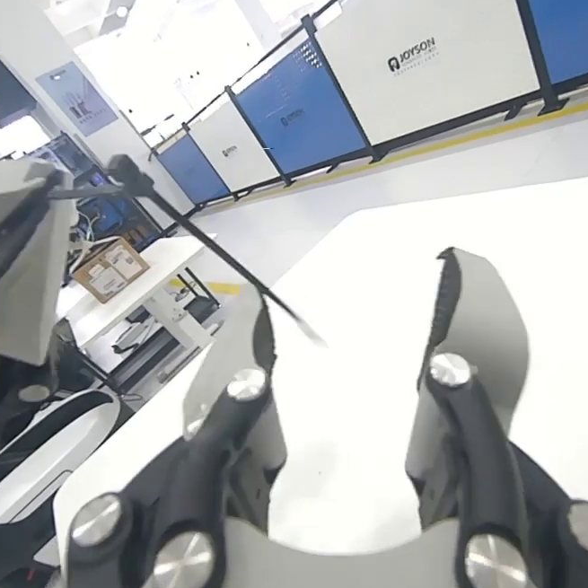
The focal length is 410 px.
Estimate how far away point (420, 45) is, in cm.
238.5
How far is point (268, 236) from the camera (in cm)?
305.7
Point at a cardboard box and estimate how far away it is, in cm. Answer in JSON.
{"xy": [114, 264], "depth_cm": 157.8}
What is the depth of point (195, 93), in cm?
543.2
